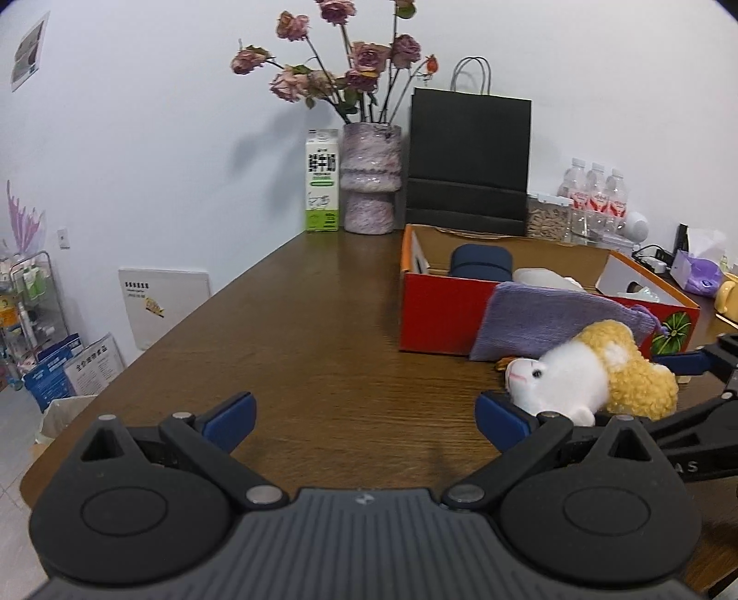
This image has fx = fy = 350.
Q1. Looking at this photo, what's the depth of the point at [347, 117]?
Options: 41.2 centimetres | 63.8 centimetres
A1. 63.8 centimetres

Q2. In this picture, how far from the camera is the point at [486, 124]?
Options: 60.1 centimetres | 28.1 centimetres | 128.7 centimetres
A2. 60.1 centimetres

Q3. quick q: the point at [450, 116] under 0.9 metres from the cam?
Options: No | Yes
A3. Yes

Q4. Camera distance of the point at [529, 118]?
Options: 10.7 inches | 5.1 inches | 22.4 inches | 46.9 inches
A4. 22.4 inches

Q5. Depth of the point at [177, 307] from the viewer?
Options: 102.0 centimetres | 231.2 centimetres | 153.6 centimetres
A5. 102.0 centimetres

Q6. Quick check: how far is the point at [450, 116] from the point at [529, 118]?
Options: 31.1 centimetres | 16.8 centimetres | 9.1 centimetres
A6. 16.8 centimetres

